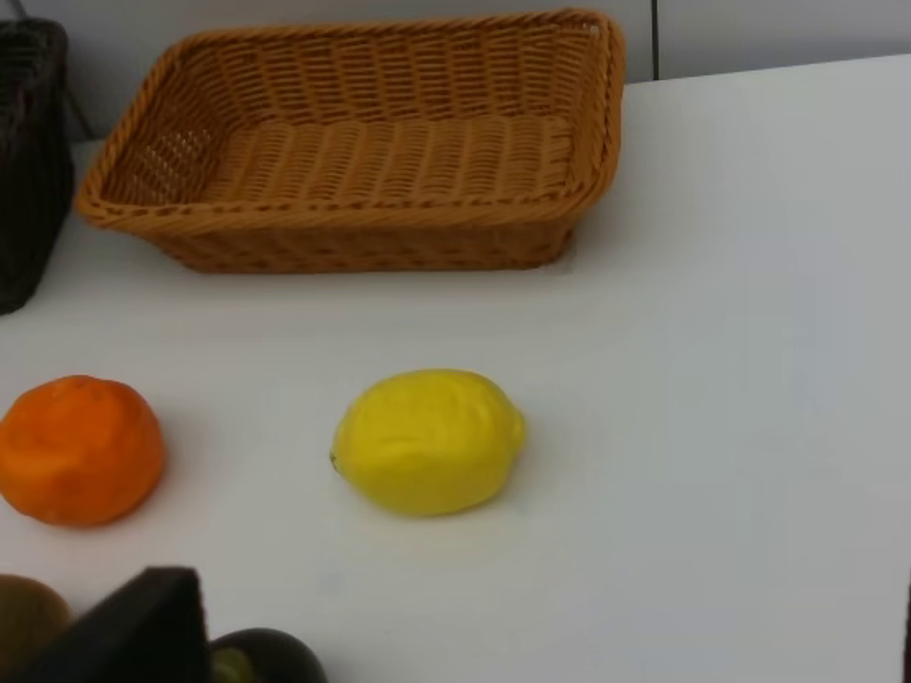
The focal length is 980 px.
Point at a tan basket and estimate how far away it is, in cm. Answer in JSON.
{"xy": [449, 143], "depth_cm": 64.4}
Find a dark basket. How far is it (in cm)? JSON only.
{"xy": [35, 148], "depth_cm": 58.4}
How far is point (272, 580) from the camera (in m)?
0.44
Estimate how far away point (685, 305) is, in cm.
52.1
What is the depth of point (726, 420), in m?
0.47
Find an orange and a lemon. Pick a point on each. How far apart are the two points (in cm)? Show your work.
Orange: pixel (82, 441), depth ~ 43.7 cm
Lemon: pixel (428, 441), depth ~ 42.1 cm
Difference across the image ~ 15.3 cm
Depth difference = 43.7 - 42.1 = 1.6 cm
Total distance = sqrt(difference across the image**2 + depth difference**2) = sqrt(15.3**2 + 1.6**2) = 15.4 cm
